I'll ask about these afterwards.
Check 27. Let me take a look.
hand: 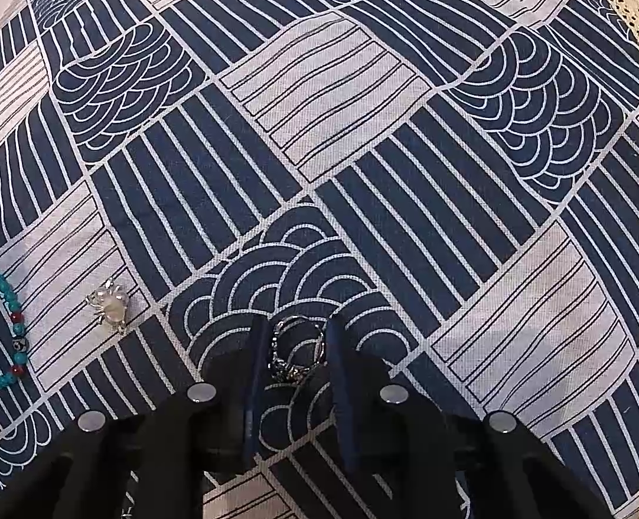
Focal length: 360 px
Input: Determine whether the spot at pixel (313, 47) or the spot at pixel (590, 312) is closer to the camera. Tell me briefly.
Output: The spot at pixel (590, 312), I think.
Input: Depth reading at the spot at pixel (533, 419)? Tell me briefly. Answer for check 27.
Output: About 4.7 inches from the camera.
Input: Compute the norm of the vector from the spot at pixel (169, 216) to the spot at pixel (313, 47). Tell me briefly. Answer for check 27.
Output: About 4.0 inches apart.
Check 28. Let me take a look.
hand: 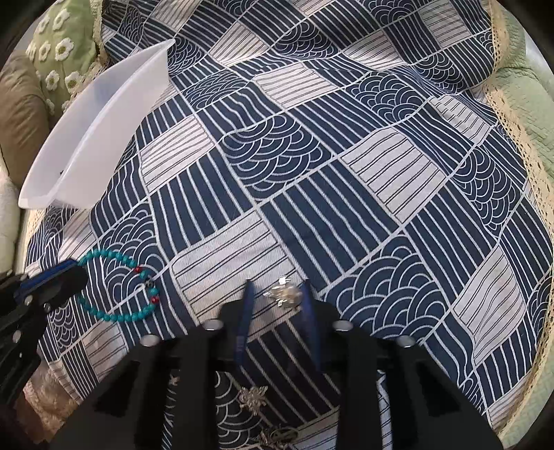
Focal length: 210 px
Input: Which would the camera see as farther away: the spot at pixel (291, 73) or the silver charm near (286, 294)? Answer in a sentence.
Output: The spot at pixel (291, 73), it's more distant.
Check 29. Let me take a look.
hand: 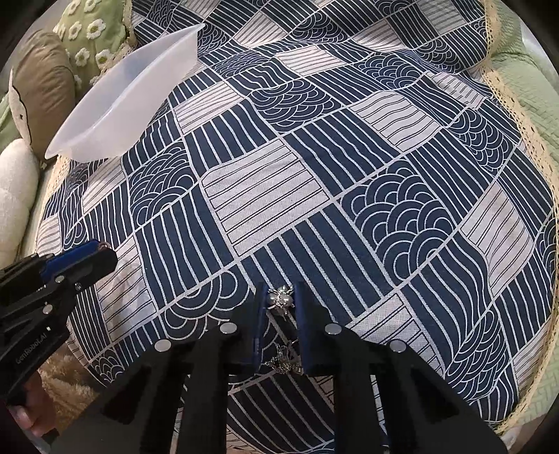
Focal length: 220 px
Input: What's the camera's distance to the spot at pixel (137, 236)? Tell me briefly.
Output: Depth: 6.2 inches.
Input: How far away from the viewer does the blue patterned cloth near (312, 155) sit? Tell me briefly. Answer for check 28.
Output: Estimated at 6.2 inches.
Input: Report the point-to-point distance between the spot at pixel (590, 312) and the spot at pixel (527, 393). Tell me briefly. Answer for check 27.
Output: About 1.6 inches.
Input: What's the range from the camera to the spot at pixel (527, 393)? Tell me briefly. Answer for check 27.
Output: Approximately 4.8 inches.
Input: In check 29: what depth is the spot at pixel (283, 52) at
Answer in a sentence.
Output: The camera is 8.8 inches from the spot at pixel (283, 52).
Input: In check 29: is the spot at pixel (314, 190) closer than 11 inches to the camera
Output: yes
